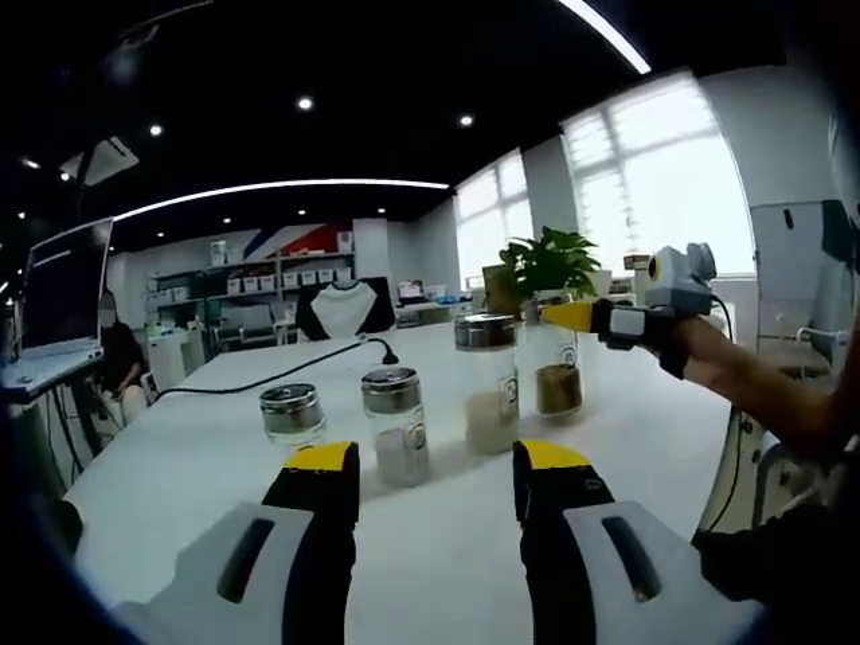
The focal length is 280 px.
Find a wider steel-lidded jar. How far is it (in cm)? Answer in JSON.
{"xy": [481, 335], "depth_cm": 22.5}
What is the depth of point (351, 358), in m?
0.709
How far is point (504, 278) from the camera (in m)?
1.137
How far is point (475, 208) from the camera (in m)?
3.977
